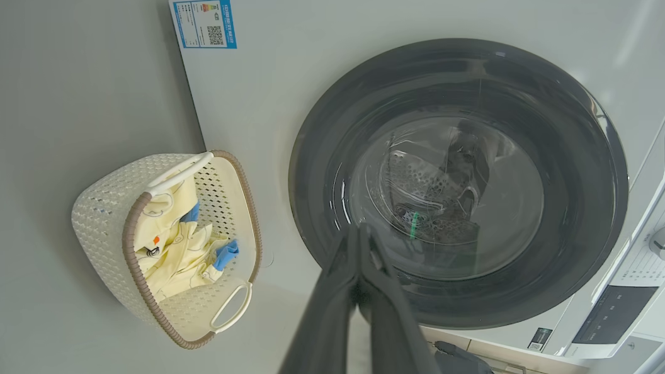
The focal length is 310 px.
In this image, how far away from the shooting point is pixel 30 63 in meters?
0.38

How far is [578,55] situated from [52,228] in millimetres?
680

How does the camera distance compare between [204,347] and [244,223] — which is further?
[204,347]

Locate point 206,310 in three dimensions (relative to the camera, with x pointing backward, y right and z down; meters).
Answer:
(-0.552, -0.217, 0.214)

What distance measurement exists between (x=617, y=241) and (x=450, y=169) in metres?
0.26

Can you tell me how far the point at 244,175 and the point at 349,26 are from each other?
0.29 meters

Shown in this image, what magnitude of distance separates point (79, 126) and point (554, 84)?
2.002ft

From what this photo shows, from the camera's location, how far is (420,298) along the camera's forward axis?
0.54 m

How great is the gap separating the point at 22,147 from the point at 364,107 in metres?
0.42

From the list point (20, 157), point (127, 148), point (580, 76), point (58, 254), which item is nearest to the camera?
point (580, 76)

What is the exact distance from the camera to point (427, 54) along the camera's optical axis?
1.148 ft

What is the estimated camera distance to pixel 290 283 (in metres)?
0.65

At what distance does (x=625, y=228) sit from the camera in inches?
15.54

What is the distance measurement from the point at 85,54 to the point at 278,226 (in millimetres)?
379

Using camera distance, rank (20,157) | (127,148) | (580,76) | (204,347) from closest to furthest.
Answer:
(580,76), (20,157), (127,148), (204,347)

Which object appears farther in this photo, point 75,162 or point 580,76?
point 75,162

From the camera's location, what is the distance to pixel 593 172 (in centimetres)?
35.6

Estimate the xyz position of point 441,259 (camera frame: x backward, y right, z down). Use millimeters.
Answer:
(-524, 187, 125)

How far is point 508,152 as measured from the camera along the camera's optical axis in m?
0.40

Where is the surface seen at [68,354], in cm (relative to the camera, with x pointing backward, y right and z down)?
(-45.6, -38.1, 24.1)

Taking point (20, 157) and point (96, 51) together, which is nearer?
point (20, 157)

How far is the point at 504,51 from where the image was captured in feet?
1.10

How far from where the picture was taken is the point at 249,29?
420 mm
